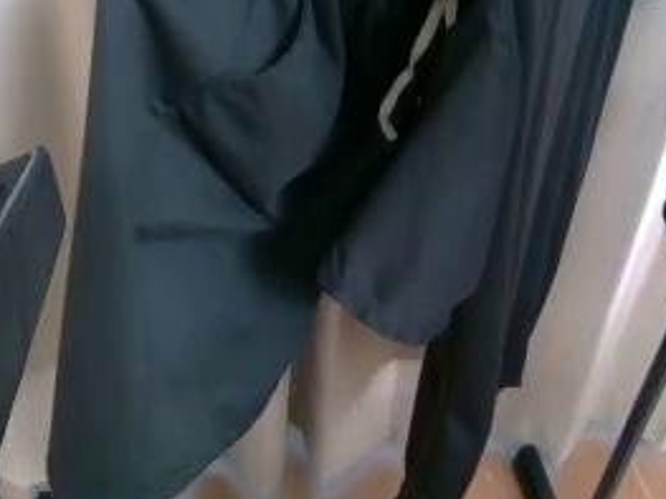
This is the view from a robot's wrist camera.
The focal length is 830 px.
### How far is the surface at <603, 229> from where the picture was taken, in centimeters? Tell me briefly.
It's 101.1 cm away.

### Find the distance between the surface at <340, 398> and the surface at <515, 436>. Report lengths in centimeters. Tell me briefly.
approx 33.7 cm

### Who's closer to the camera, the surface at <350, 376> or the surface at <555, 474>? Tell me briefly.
Should be the surface at <350, 376>.

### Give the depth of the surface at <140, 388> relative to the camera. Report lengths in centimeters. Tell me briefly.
Roughly 62.0 cm from the viewpoint.

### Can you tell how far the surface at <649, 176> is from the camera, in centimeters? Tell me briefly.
The surface at <649, 176> sits about 93.5 cm away.

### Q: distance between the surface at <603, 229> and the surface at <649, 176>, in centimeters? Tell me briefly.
Around 9.9 cm.

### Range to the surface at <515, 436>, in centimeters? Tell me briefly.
It's about 133.9 cm away.

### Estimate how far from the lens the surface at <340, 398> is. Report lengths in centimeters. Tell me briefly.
Close to 117.5 cm.

